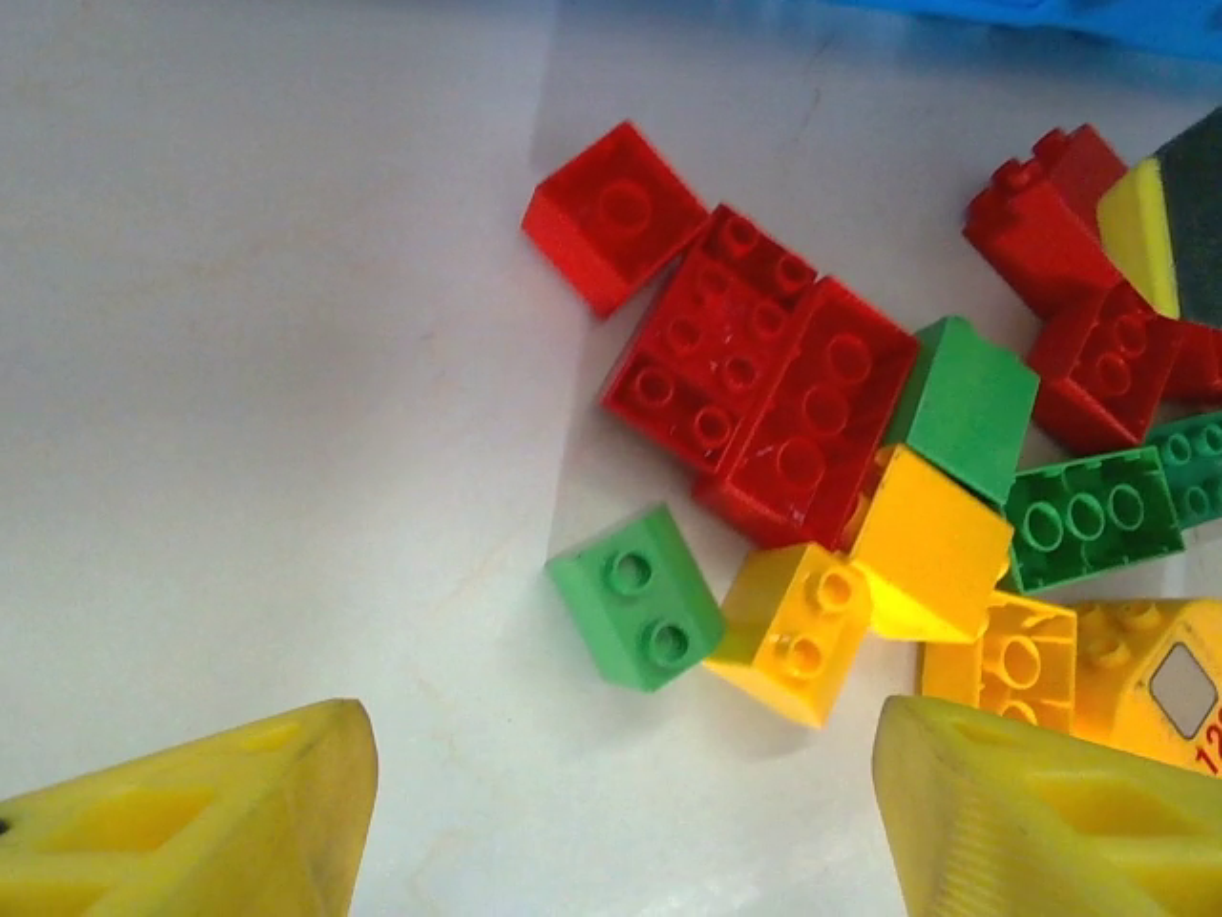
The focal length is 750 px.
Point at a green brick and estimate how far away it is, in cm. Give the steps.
Pixel: (1089, 516)
Edge pixels: (1071, 464), (1098, 573)
Apparent span = sqrt((1098 - 1071)**2 + (573 - 464)**2) = 112 px
Physical span ~ 3.1 cm
Depth = focal length * physical span / apparent span = 750 * 3.1 / 112 = 20.8 cm
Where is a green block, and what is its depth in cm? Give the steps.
Pixel: (642, 606)
Edge pixels: (605, 534), (677, 673)
Apparent span = sqrt((677 - 605)**2 + (673 - 534)**2) = 157 px
Physical span ~ 3.1 cm
Depth = focal length * physical span / apparent span = 750 * 3.1 / 157 = 14.8 cm
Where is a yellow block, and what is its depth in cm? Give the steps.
Pixel: (795, 606)
Edge pixels: (726, 597), (855, 655)
Apparent span = sqrt((855 - 726)**2 + (655 - 597)**2) = 141 px
Physical span ~ 3.2 cm
Depth = focal length * physical span / apparent span = 750 * 3.2 / 141 = 17.0 cm
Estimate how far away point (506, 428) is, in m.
0.179
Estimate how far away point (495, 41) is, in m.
0.198
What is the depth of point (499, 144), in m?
0.192
